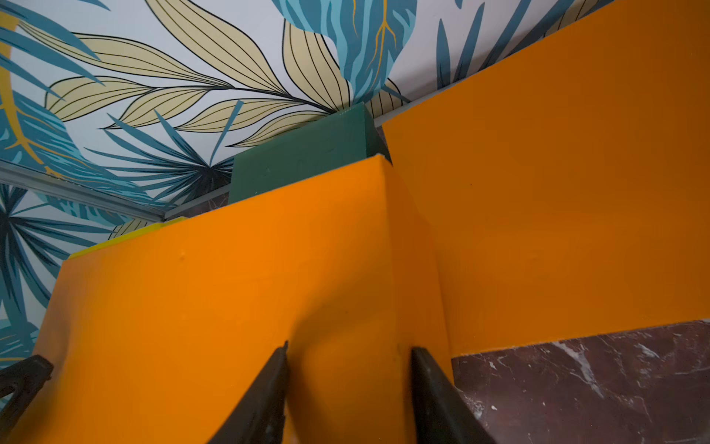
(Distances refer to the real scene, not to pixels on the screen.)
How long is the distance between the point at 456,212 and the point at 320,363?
201 millimetres

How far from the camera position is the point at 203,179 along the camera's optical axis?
0.632 metres

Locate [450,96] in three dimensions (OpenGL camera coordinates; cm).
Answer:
(11.5, 12.8, -28.1)

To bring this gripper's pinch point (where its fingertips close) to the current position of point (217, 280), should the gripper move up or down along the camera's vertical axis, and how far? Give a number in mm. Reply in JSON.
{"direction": "up", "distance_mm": 21}

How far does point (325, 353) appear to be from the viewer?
0.285ft

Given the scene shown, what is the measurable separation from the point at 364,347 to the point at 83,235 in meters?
0.856

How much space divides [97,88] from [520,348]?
69.5cm

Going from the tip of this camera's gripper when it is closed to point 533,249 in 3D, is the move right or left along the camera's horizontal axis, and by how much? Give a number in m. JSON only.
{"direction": "right", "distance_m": 0.153}

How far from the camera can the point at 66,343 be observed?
178 mm

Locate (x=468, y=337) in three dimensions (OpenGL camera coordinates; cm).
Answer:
(10.2, -9.4, -21.1)

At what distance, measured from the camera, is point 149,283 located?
0.153 metres

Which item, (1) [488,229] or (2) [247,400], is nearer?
(2) [247,400]

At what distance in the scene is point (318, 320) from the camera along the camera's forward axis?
0.092 meters

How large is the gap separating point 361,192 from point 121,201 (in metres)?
0.857

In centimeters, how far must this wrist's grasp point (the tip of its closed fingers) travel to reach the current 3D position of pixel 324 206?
5.8

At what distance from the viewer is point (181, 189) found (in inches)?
26.16

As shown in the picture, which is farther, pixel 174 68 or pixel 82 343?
pixel 174 68

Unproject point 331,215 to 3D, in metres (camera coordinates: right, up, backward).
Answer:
(-0.007, 0.001, -0.106)

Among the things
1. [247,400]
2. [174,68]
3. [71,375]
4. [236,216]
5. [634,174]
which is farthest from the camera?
[174,68]

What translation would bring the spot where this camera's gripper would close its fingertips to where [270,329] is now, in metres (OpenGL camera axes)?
(-0.032, 0.009, -0.006)

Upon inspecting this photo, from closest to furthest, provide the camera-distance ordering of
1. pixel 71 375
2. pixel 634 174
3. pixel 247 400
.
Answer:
pixel 247 400 → pixel 71 375 → pixel 634 174

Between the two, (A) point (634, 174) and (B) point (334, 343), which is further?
(A) point (634, 174)

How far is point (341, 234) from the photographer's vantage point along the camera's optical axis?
0.100m

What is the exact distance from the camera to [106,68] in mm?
372

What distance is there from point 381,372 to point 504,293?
0.177m

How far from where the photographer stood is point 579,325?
182 millimetres

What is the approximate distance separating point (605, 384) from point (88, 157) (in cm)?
90.0
